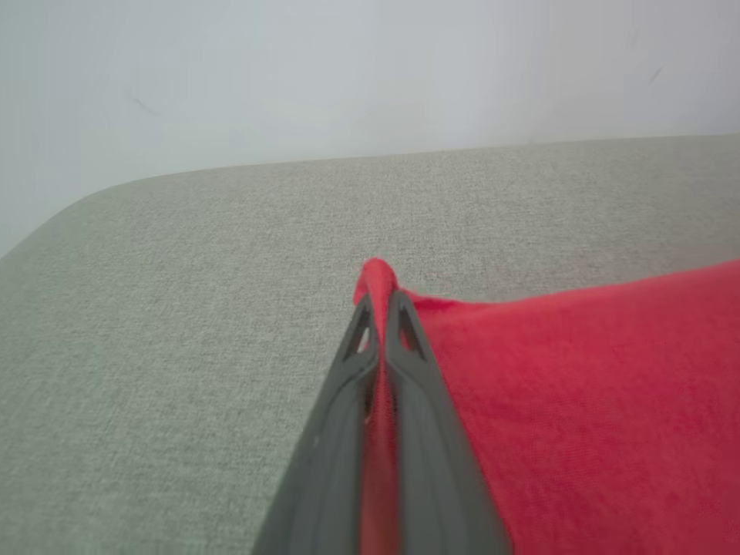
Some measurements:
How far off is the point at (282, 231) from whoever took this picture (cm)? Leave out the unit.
23.2
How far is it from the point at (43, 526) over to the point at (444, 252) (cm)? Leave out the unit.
19.6
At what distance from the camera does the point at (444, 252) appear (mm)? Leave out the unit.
196
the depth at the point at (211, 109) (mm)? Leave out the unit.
470
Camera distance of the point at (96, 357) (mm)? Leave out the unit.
176
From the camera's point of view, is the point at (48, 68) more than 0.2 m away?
yes
